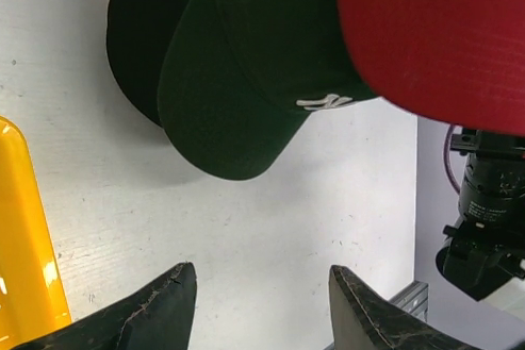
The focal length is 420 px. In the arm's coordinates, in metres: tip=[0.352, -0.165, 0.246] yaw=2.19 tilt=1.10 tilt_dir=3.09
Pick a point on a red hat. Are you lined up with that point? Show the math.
Red hat: at (453, 43)
Where the gripper would land if it went straight down: (55, 234)
Offset right in the image ≈ 0.076 m
Offset up in the image ≈ 0.089 m
Image right, in the arm's axes = (cos(yaw), sin(yaw)) = (cos(2.19), sin(2.19)) = (-0.580, 0.814)
Image up, in the arm's axes = (-sin(yaw), cos(yaw)) = (-0.814, -0.580)
Move = offset right × image right + offset up × image up = 0.076 × (-0.580, 0.814) + 0.089 × (-0.814, -0.580) = (-0.117, 0.010) m
Target = tip + move = (0.352, -0.165) + (-0.117, 0.010) = (0.235, -0.155) m
Length of the move = √((-0.117)² + 0.010²) = 0.117 m
Lined up (within 0.02 m)? 0.117 ≥ 0.02, so no
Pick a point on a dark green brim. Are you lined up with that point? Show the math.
Dark green brim: at (226, 130)
Where the gripper would land if it went straight down: (55, 234)
Offset right in the image ≈ 0.093 m
Offset up in the image ≈ 0.067 m
Image right, in the arm's axes = (cos(yaw), sin(yaw)) = (cos(2.19), sin(2.19)) = (-0.580, 0.814)
Image up, in the arm's axes = (-sin(yaw), cos(yaw)) = (-0.814, -0.580)
Move = offset right × image right + offset up × image up = 0.093 × (-0.580, 0.814) + 0.067 × (-0.814, -0.580) = (-0.108, 0.037) m
Target = tip + move = (0.352, -0.165) + (-0.108, 0.037) = (0.244, -0.128) m
Length of the move = √((-0.108)² + 0.037²) = 0.114 m
Lined up (within 0.02 m)? 0.114 ≥ 0.02, so no
